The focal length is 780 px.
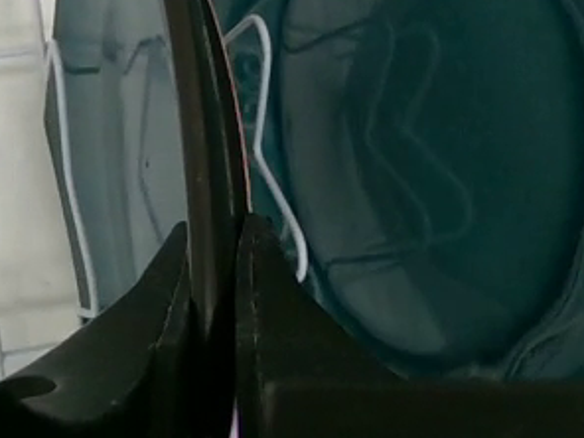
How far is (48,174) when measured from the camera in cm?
30.2

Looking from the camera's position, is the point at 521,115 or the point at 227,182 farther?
the point at 521,115

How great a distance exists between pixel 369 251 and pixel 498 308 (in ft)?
0.19

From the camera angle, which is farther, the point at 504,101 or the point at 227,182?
the point at 504,101

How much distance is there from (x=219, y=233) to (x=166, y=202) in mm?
66

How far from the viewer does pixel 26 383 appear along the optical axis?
0.247 ft

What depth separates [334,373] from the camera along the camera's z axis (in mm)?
81

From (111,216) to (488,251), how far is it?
0.11 meters

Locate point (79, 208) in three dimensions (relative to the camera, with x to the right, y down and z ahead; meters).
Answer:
(-0.072, -0.004, 0.262)

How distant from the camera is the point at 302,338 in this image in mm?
91

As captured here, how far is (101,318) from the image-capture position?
0.10 meters

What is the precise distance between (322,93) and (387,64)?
3.6cm

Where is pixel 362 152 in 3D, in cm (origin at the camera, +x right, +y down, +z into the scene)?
(2.1, -2.0, 23.5)

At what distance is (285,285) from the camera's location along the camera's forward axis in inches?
4.35

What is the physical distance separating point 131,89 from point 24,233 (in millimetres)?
132

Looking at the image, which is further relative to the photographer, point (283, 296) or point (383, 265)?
point (383, 265)

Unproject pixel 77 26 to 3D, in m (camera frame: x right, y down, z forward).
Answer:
(-0.060, -0.054, 0.213)

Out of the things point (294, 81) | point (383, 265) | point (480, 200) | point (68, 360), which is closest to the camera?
point (68, 360)

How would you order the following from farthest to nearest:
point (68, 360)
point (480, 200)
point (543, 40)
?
point (480, 200) > point (543, 40) > point (68, 360)

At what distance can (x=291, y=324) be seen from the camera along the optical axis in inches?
3.74

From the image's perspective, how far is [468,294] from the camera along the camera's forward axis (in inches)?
7.62

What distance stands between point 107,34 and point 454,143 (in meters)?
0.09

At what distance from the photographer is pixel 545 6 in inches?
6.33
